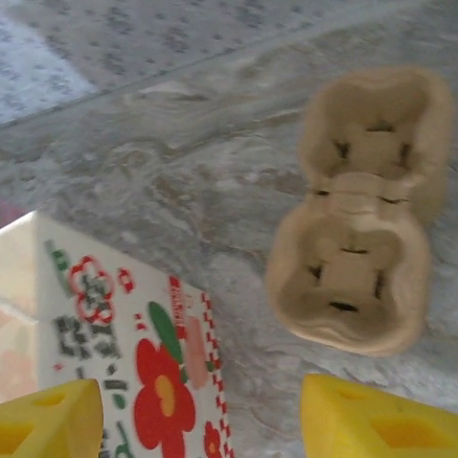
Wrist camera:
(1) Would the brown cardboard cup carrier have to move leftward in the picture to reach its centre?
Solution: Yes.
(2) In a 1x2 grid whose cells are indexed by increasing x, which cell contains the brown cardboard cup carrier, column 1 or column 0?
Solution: Column 1.
